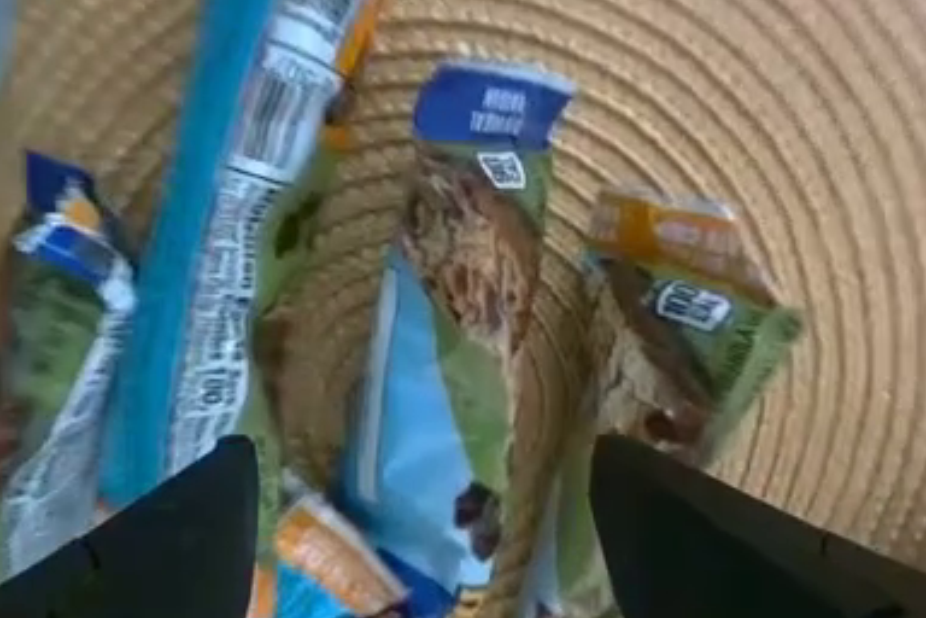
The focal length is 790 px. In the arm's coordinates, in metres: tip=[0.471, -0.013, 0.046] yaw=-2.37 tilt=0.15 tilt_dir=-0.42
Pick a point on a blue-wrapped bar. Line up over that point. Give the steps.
Blue-wrapped bar: pixel (423, 372)
Where the gripper would land: (440, 417)
Gap right in the image: about -0.003 m
Gap up in the image: about 0.007 m
Image right, in the arm's axes = (cos(yaw), sin(yaw)) = (cos(-2.37), sin(-2.37)) = (-0.717, -0.697)
Image up, in the arm's axes = (-sin(yaw), cos(yaw)) = (0.697, -0.717)
Move = gap right * image right + gap up * image up = -0.003 * (-0.717, -0.697) + 0.007 * (0.697, -0.717) = (0.007, -0.003) m
Target = tip + move = (0.471, -0.013) + (0.007, -0.003) = (0.478, -0.016) m
Distance to move = sqrt(0.007^2 + (-0.003)^2) = 0.008 m
Lined up before the move (within 0.02 m)? 0.008 < 0.02, so yes
